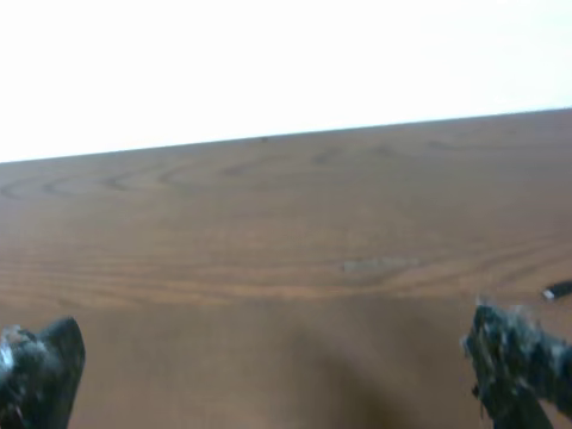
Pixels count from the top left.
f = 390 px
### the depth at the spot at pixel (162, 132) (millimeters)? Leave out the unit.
644

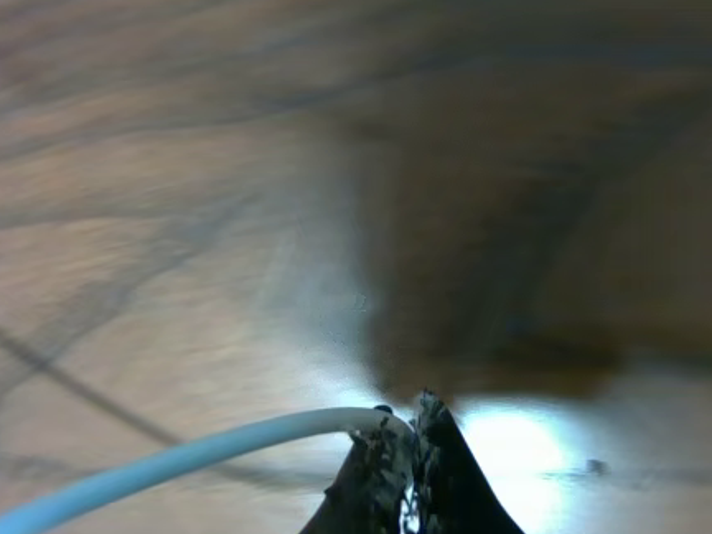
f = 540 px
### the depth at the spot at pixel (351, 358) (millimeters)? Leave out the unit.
105

